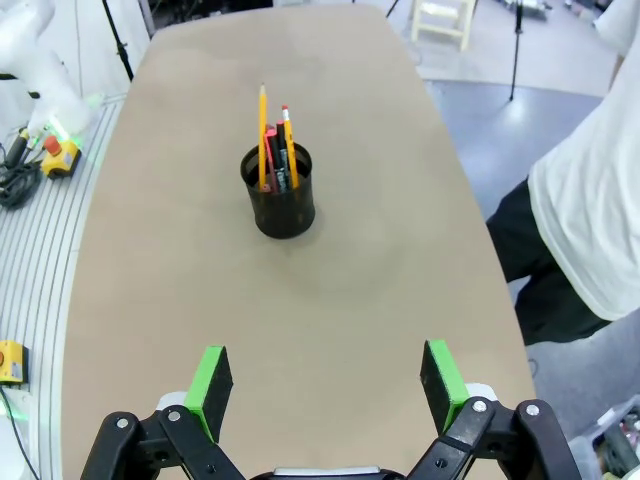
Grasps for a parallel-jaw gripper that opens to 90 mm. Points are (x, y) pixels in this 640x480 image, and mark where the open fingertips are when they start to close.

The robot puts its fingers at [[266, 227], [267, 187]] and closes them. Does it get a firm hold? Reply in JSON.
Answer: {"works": true}

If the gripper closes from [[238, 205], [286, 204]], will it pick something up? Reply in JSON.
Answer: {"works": false, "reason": "finger_hits_object"}

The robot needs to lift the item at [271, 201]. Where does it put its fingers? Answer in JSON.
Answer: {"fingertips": [[248, 210], [319, 195]]}

